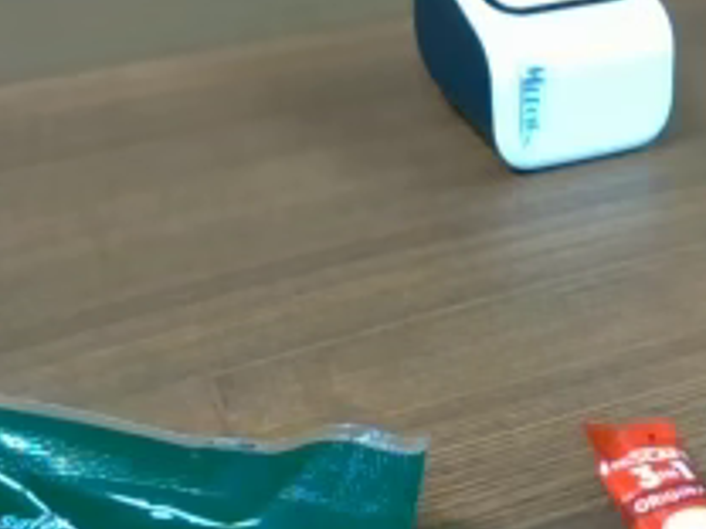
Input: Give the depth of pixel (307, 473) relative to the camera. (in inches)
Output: 11.7
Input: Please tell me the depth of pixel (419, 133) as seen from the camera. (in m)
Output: 0.523
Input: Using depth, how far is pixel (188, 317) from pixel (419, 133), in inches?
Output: 6.5
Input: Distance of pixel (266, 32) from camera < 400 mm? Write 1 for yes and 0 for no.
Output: 0
